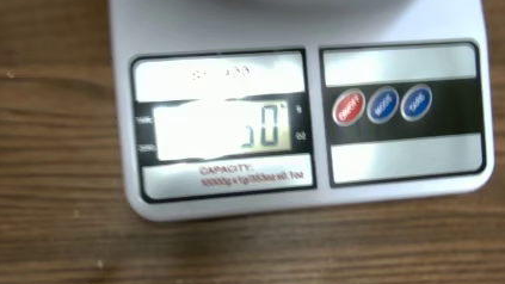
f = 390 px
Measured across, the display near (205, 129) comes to 2 cm.
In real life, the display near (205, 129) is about 5 cm long.
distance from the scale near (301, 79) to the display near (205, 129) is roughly 4 cm
